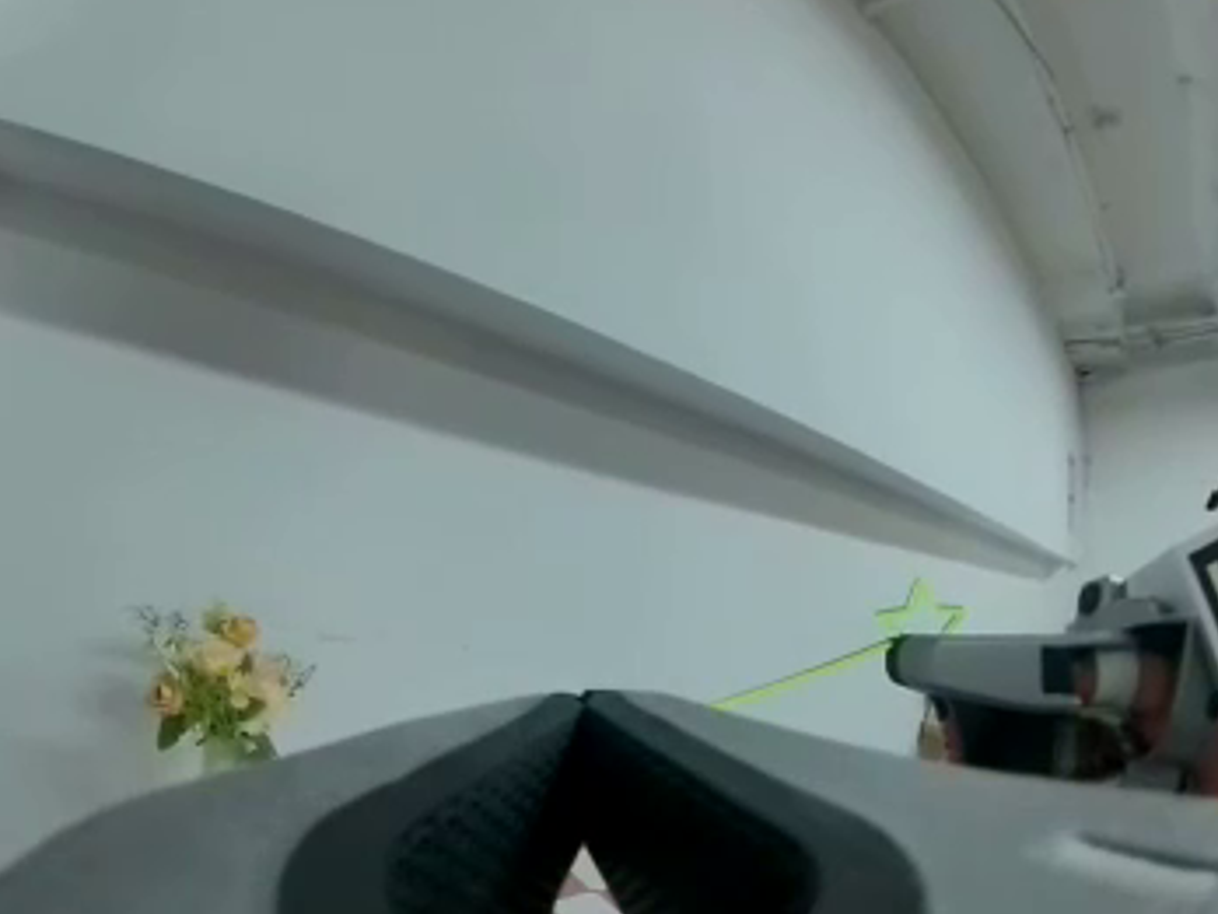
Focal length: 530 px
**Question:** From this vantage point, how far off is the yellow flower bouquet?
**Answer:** Maybe 387 millimeters.

